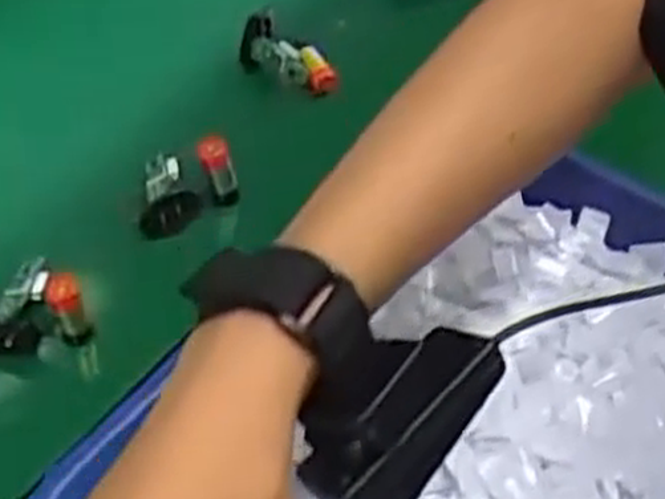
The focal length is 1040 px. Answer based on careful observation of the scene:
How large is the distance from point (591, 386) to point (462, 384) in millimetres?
174

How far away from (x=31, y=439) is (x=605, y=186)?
0.79 metres

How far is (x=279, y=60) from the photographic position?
63.2 centimetres

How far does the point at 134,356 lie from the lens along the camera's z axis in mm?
1245

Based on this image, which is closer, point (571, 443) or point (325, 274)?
point (325, 274)

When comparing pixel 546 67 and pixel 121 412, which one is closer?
pixel 546 67

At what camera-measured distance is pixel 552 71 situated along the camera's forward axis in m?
0.36

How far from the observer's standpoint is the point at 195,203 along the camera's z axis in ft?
1.85

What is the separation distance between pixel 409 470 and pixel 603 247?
273 mm

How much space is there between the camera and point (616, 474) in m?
0.45

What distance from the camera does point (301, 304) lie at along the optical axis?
0.959 feet

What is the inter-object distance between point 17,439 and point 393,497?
35.69 inches

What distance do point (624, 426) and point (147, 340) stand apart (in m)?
0.87

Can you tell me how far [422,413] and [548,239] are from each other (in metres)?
0.26

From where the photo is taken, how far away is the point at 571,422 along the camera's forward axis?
46.1 centimetres

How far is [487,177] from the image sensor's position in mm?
360

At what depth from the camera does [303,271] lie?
29.6 centimetres

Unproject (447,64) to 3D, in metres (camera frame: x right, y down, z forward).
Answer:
(0.040, -0.064, 0.365)

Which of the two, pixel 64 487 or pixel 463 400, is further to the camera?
pixel 64 487

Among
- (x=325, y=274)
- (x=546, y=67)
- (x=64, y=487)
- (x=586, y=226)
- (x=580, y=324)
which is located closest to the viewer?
(x=325, y=274)

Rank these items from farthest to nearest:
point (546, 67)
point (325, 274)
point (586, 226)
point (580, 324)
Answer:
point (586, 226) → point (580, 324) → point (546, 67) → point (325, 274)

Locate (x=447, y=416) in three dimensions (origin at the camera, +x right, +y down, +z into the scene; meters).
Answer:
(0.035, 0.051, 0.317)

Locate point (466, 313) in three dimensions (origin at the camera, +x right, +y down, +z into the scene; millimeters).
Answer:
(64, 31, 499)
